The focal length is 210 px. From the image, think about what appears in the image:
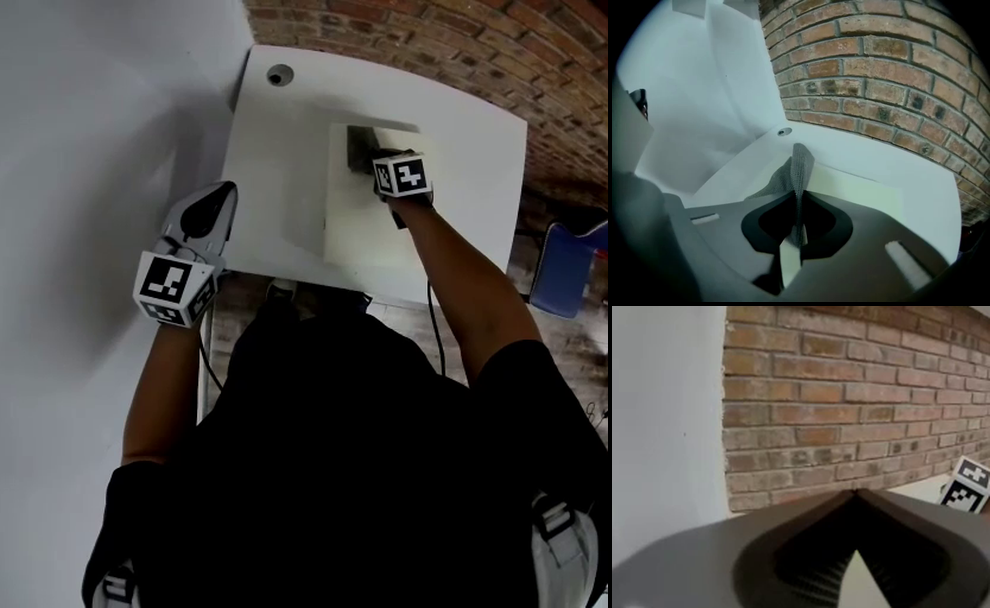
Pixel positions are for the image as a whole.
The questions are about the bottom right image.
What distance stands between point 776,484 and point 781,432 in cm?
14.7

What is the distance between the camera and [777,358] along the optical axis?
462 mm

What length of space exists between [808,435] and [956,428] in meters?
0.626

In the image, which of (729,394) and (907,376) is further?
(907,376)

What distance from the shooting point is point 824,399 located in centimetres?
53.1

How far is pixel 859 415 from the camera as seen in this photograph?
22.64 inches

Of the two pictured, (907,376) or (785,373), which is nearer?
(785,373)

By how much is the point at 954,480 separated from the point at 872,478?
40.2 cm

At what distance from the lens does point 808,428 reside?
0.553m

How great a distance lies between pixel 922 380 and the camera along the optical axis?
0.584 meters

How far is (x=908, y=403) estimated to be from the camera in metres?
0.605

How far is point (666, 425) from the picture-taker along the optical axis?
25.7cm

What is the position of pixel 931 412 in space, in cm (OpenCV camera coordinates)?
(45.5, -13.7, 64.7)

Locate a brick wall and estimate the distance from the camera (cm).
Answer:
[859, 410], 57.0 cm

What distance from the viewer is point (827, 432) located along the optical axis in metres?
0.572

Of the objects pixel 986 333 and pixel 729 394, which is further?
pixel 986 333

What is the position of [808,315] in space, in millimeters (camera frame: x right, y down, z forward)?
(7, -332, 431)

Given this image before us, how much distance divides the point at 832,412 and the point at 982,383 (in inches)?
28.60
